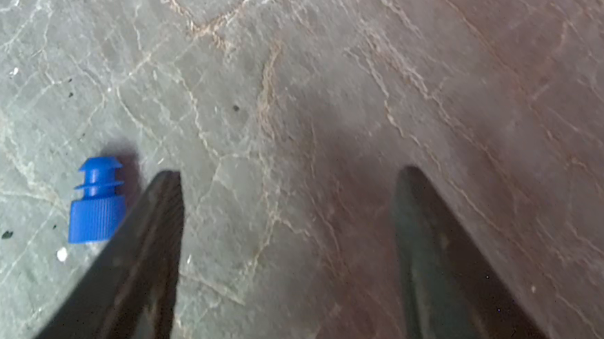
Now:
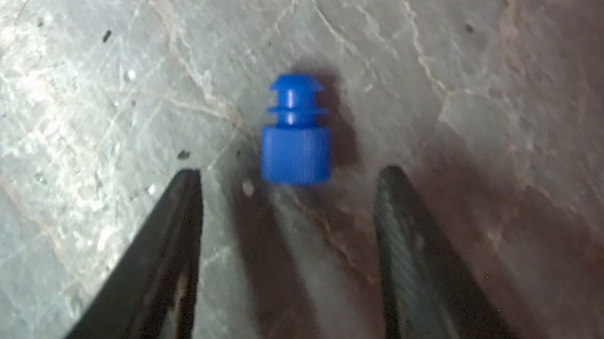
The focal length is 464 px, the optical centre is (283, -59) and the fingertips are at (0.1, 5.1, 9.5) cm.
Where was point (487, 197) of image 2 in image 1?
[248, 233]
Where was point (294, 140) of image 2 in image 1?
[94, 208]
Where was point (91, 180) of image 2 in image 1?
out of view
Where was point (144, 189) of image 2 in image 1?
out of view
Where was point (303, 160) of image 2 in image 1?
[100, 224]
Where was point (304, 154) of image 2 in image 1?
[101, 219]
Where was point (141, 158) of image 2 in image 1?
out of view
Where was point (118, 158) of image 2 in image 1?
out of view
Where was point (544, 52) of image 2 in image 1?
[288, 120]
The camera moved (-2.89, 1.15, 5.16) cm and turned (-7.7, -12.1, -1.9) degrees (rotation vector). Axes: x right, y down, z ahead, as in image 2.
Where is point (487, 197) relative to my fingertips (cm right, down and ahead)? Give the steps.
In image 1: (248, 233)
Lens distortion: small
With the camera's turn undone = (248, 233) rotated by (7.7, 12.1, 1.9) degrees = (337, 154)
Parallax in x = 337 - 487 = -150 px
Pixels from centre = 337 - 283 = 54 px
Depth = (focal length × move right - pixels from centre × move ahead) / parallax = (464 × (-2.89) - 54 × 5.16) / (-150) = (-1340.96 - 278.64) / (-150) = -1619.6 / (-150) = 10.8 cm
Right of the camera ≈ 4.8 cm
Down from the camera ≈ 5.6 cm
From the fingertips = (right, down, depth) - fingertips = (4.8, 5.6, 10.8) - (0.1, 5.1, 9.5) = (4.7, 0.5, 1.3) cm
Between the fingers? maybe
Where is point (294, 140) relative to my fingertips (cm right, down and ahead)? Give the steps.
In image 1: (94, 208)
Lens distortion: small
With the camera's turn undone = (94, 208) rotated by (7.7, 12.1, 1.9) degrees = (202, 114)
Parallax in x = 202 - 294 = -92 px
Pixels from centre = 202 - 283 = -81 px
Depth = (focal length × move right - pixels from centre × move ahead) / parallax = (464 × (-2.89) - (-81) × 5.16) / (-92) = (-1340.96 - (-417.96)) / (-92) = -923 / (-92) = 10.0 cm
Right of the camera ≈ 0.2 cm
Down from the camera ≈ 4.0 cm
From the fingertips = (right, down, depth) - fingertips = (0.2, 4.0, 10.0) - (0.1, 5.1, 9.5) = (0.1, -1.1, 0.5) cm
Between the fingers? maybe
